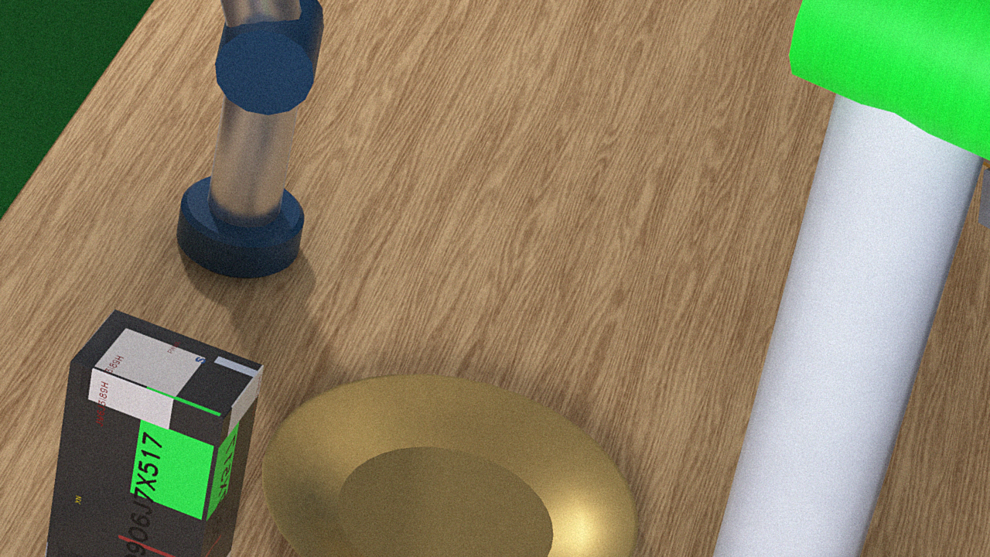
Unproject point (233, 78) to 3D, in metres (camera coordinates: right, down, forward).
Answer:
(-0.181, -0.139, 2.103)

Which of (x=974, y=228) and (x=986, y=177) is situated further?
(x=974, y=228)

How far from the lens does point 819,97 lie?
255.0 cm

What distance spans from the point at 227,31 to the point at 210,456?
0.396 metres

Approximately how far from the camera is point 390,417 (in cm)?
208.2

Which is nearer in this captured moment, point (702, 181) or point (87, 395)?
point (87, 395)

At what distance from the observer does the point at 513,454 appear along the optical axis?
2.082m

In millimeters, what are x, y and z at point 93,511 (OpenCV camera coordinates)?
(-249, 144, 1876)

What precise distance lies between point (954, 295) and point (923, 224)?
2.941 feet

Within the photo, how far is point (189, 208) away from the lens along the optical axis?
219.6cm

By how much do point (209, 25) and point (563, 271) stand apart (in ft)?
1.288

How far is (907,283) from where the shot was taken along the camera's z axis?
149.1 centimetres

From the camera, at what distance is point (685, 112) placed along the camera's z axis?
2.491 meters

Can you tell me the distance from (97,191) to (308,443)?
325mm

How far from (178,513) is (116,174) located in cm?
48.4

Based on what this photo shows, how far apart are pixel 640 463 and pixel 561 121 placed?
0.423m

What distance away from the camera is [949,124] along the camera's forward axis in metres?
1.402

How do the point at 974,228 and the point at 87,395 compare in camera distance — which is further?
the point at 974,228

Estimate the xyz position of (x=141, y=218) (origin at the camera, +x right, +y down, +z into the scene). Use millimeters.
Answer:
(-261, -44, 2235)

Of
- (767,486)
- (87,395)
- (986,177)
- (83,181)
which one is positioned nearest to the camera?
(767,486)

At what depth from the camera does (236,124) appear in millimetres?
2143

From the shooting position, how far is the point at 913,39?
1388 millimetres

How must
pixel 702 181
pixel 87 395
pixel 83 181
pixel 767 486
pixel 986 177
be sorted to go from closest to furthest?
pixel 767 486, pixel 87 395, pixel 986 177, pixel 83 181, pixel 702 181
